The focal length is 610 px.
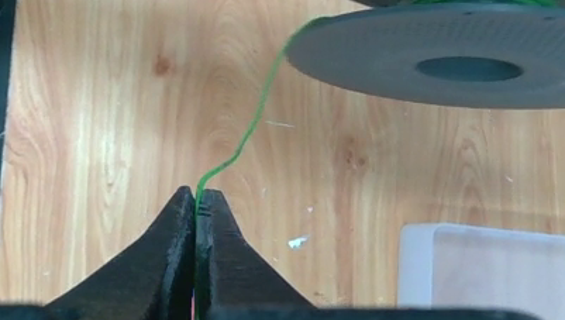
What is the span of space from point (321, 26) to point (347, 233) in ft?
0.792

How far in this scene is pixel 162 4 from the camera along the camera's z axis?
477 millimetres

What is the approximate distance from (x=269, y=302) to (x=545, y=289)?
501 mm

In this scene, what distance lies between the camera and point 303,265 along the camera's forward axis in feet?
1.581

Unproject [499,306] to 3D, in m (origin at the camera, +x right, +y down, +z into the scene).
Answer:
(0.174, 0.118, 0.516)

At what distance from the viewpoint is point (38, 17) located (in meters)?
0.453

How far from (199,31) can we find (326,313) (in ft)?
1.528

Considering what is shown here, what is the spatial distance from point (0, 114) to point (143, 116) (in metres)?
0.108

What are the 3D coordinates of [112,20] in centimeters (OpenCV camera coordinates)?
(-13.6, -11.1, 46.6)

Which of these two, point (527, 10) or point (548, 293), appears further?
point (548, 293)

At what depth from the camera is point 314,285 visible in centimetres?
48.3

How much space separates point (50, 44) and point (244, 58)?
0.505 ft

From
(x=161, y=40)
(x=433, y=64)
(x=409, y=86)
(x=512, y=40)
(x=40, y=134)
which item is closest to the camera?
(x=512, y=40)

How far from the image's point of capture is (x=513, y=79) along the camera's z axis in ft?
1.070

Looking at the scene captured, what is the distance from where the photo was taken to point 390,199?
19.84 inches

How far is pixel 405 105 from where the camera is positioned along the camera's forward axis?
0.515 meters

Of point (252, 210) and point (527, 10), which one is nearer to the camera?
point (527, 10)

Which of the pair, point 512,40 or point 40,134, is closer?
point 512,40

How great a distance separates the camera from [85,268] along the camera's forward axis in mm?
444

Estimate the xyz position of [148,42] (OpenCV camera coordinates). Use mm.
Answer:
(-107, -93, 471)

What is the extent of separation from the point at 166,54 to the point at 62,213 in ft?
0.482

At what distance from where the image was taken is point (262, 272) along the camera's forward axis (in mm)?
95

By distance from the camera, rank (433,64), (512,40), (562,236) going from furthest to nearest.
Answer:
(562,236), (433,64), (512,40)
